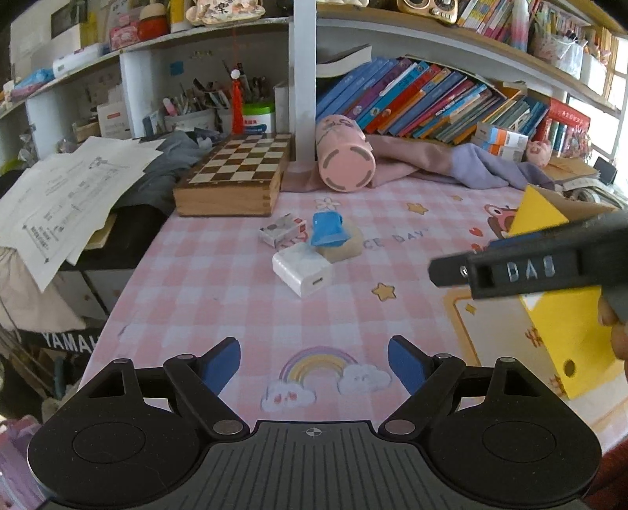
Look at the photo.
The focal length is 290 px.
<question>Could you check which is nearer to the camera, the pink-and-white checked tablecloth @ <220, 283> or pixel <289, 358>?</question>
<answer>pixel <289, 358></answer>
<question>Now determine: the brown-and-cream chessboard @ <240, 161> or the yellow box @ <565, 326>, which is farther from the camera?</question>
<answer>the brown-and-cream chessboard</answer>
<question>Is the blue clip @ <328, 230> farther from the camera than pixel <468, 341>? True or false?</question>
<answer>true</answer>
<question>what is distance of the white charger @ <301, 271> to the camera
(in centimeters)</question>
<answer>28.6 centimeters</answer>
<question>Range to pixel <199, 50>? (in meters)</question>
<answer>0.613 meters</answer>
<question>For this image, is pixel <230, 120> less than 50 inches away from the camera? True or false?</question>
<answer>true</answer>
